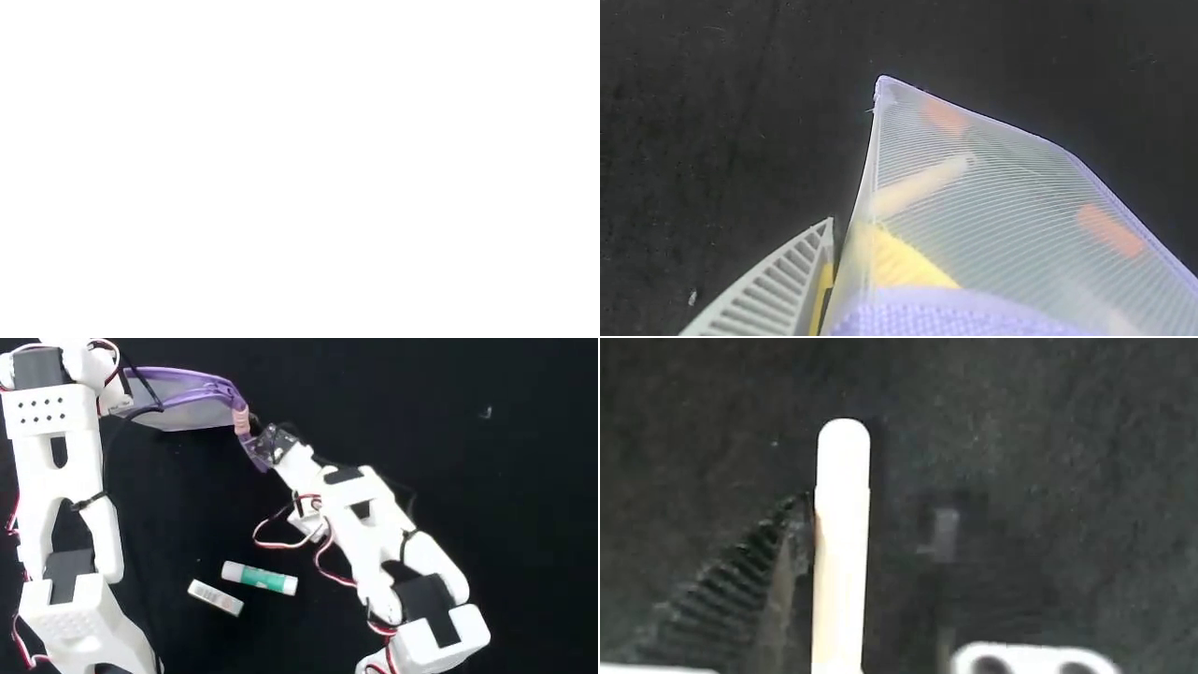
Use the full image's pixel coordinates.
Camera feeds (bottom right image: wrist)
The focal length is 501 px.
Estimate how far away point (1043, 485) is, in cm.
13.3
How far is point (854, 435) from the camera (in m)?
0.122
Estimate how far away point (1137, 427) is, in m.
0.131
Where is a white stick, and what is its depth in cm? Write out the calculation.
Position in the image: (840, 548)
Edges: (812, 567), (865, 568)
Apparent size = √((865 − 812)² + (568 − 567)²) = 53 px
Actual size ≈ 1.3 cm
Depth = focal length × actual size / apparent size = 501 × 1.3 / 53 = 12.3 cm
